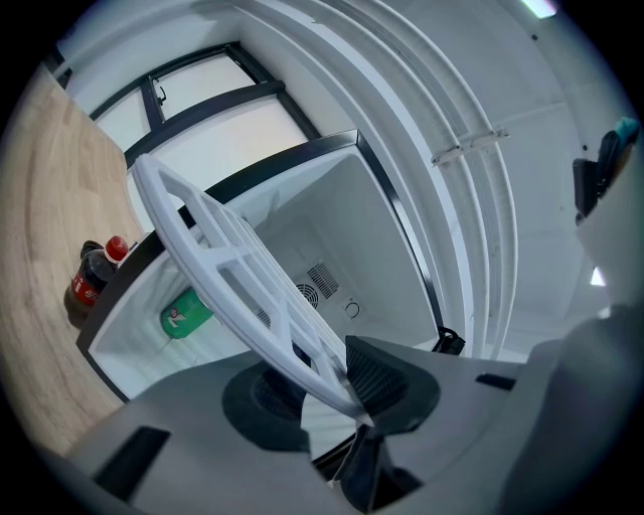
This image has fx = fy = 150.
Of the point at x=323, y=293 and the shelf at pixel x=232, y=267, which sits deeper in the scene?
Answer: the point at x=323, y=293
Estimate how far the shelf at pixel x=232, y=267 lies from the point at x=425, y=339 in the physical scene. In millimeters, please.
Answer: 352 mm
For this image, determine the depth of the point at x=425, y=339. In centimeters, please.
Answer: 25.7 cm
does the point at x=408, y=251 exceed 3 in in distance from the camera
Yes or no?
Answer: yes
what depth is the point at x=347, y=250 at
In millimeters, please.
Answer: 318 mm
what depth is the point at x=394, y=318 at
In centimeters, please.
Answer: 32.5 cm
